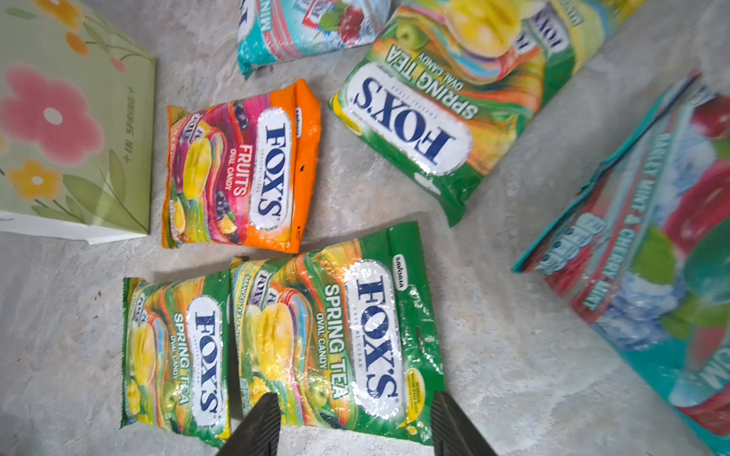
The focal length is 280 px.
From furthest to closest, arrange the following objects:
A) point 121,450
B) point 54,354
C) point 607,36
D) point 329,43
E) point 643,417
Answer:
point 54,354 → point 121,450 → point 329,43 → point 607,36 → point 643,417

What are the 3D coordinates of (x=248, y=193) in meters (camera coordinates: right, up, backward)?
(-0.100, 0.027, -0.237)

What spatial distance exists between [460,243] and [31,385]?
0.571 m

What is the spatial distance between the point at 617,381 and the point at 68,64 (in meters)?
0.491

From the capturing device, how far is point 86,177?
25.8cm

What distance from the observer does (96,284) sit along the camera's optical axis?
0.327 metres

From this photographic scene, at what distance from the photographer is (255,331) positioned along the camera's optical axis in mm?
203

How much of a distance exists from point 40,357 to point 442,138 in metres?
0.556

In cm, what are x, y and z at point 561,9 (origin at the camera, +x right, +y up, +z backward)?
(11.4, 11.9, -18.0)

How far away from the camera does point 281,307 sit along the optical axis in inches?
7.89

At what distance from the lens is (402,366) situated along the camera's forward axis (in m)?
0.185

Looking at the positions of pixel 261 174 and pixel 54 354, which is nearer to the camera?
pixel 261 174

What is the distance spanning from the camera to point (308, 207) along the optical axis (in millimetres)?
225

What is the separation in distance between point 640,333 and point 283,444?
250 millimetres

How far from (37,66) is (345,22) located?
0.875ft

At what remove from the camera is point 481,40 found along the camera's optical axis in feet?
0.627

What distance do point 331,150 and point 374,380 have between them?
0.175 meters

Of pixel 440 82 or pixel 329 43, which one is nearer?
pixel 440 82

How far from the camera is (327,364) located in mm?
188

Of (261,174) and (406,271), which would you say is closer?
(406,271)

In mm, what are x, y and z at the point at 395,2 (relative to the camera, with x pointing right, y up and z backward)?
(24, 175, -249)

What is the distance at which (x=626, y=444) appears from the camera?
0.157m

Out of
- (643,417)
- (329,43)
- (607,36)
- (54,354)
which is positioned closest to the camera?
(643,417)
